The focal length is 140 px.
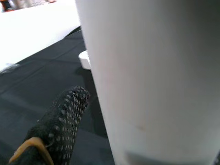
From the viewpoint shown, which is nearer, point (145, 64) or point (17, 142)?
point (145, 64)

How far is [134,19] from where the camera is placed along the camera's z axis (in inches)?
1.70

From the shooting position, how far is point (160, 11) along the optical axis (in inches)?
1.58

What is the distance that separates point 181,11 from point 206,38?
1.1 cm

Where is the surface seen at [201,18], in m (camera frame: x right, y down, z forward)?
(0.026, -0.017, 0.039)

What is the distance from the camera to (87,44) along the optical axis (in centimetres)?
6.1

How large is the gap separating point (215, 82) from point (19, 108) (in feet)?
0.971

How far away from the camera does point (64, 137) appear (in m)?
0.061

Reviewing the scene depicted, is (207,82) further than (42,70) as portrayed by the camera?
No

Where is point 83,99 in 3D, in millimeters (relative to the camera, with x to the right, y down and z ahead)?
(-16, 12, 86)

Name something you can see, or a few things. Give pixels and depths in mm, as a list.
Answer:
- white plastic table leg (151, 78): 52 mm

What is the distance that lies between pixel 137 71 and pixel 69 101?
1.59 inches

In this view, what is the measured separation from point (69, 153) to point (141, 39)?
0.058 m

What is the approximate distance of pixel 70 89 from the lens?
0.274 ft

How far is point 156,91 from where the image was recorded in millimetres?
54

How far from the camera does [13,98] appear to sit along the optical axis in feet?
0.966

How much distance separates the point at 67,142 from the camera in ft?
0.205

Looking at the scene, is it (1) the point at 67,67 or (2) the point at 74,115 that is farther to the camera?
(1) the point at 67,67
